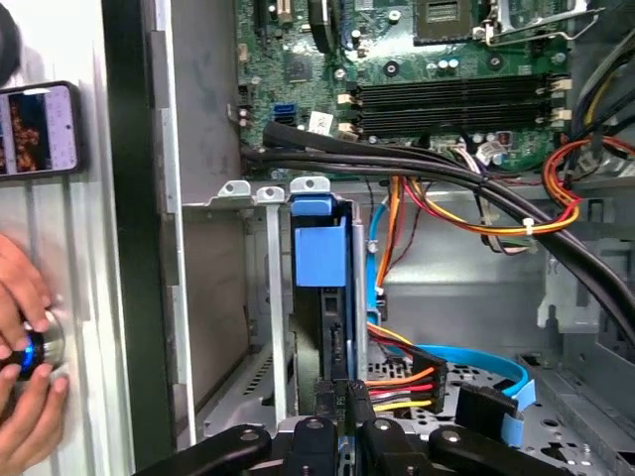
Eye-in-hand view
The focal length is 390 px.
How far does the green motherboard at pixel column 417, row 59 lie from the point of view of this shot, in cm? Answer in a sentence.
The distance from the camera to the green motherboard at pixel column 417, row 59 is 29.5 cm.

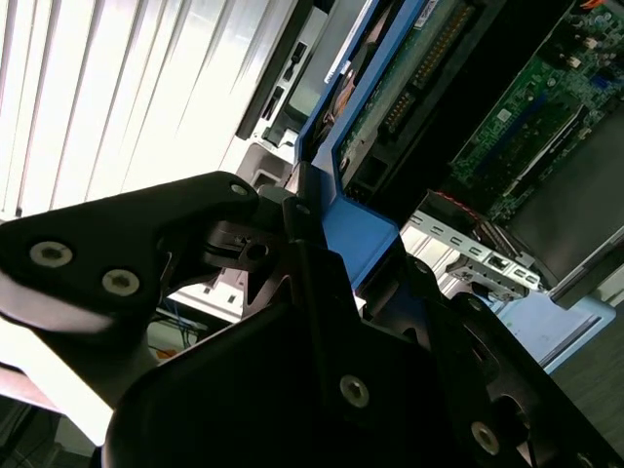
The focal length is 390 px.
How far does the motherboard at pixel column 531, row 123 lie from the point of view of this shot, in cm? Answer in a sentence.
The distance from the camera to the motherboard at pixel column 531, row 123 is 41.0 cm.

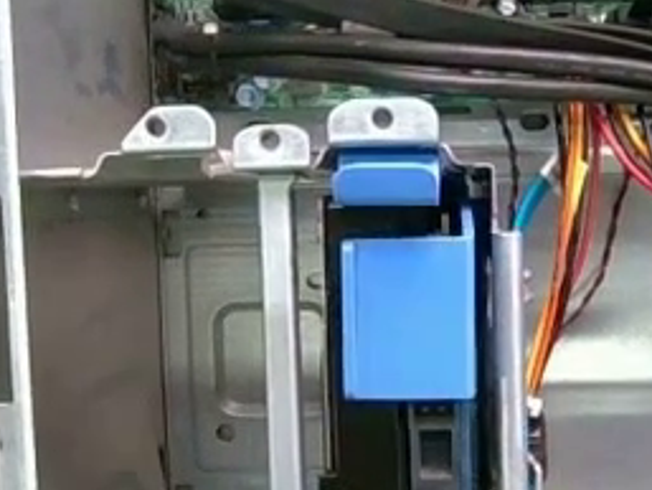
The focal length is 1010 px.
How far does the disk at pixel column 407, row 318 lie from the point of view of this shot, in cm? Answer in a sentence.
The distance from the camera to the disk at pixel column 407, row 318 is 16.1 cm.

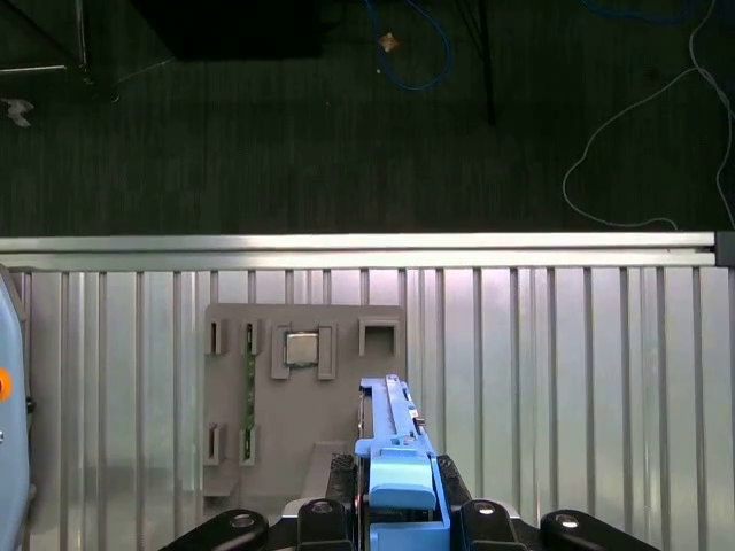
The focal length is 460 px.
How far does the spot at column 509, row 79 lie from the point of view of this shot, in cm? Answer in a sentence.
The distance from the camera to the spot at column 509, row 79 is 133.6 cm.

